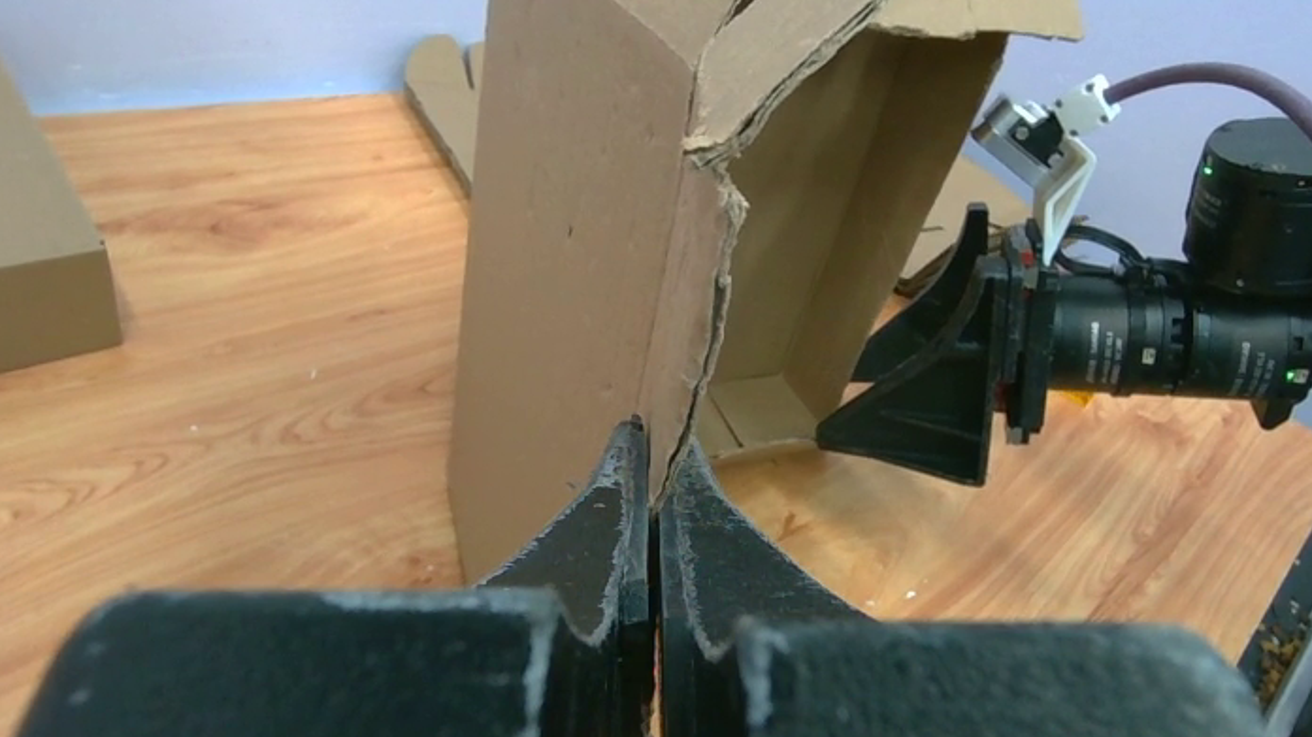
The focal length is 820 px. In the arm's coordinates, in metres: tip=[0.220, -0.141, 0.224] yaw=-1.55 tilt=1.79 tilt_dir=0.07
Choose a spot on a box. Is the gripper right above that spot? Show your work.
Box: pixel (745, 48)
Going straight down, the gripper lands at: (655, 439)
Offset right in the image ≈ -0.004 m
Offset up in the image ≈ 0.011 m
Image right, in the arm's axes = (cos(yaw), sin(yaw)) = (cos(-1.55), sin(-1.55)) = (0.021, -1.000)
Image up, in the arm's axes = (-sin(yaw), cos(yaw)) = (1.000, 0.021)
Move = offset right × image right + offset up × image up = -0.004 × (0.021, -1.000) + 0.011 × (1.000, 0.021) = (0.011, 0.004) m
Target = tip + move = (0.220, -0.141) + (0.011, 0.004) = (0.231, -0.137) m
Length of the move = √(0.011² + 0.004²) = 0.012 m
Lined up (within 0.02 m)? 0.012 < 0.02, so yes
